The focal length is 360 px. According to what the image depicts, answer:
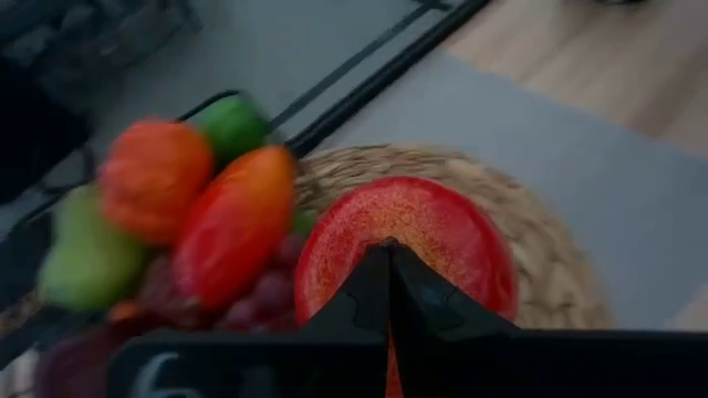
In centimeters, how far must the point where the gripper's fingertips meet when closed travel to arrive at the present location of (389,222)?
1.9

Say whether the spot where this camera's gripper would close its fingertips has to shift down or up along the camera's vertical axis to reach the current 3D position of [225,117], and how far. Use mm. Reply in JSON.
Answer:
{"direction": "up", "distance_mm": 79}

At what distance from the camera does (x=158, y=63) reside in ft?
7.305

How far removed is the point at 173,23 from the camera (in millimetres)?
2366

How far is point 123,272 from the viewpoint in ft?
0.823

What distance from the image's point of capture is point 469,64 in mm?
454

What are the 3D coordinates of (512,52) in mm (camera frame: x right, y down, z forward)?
(198, -189, 450)

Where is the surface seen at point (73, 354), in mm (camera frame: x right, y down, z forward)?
(-163, 88, 204)

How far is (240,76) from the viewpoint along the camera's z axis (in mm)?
1964

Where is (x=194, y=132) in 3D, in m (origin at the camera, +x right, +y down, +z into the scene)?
(-0.110, -0.047, 0.241)

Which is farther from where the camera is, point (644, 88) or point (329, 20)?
point (329, 20)

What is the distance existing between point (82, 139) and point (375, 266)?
2511 millimetres

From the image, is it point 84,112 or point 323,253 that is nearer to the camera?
point 323,253

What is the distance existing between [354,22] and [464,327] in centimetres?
218.4

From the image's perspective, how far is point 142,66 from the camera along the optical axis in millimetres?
2255

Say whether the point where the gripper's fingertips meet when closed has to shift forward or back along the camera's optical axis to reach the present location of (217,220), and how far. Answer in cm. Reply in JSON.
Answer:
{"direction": "forward", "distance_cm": 9.3}

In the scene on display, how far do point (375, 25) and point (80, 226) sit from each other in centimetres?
196.4

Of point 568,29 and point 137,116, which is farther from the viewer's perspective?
point 137,116

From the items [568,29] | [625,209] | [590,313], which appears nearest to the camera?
[590,313]

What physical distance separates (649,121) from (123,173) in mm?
464

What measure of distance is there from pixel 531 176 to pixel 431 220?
27.8cm

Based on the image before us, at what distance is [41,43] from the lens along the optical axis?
2.177 meters

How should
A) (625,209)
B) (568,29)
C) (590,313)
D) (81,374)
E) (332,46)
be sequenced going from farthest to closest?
1. (332,46)
2. (568,29)
3. (625,209)
4. (590,313)
5. (81,374)

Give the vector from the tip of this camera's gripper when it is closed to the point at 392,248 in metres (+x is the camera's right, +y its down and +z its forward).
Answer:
(0.000, -0.006, -0.005)

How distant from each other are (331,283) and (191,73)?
2.321 metres

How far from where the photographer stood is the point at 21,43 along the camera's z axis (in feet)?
6.899

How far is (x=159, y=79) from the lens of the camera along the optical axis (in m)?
2.134
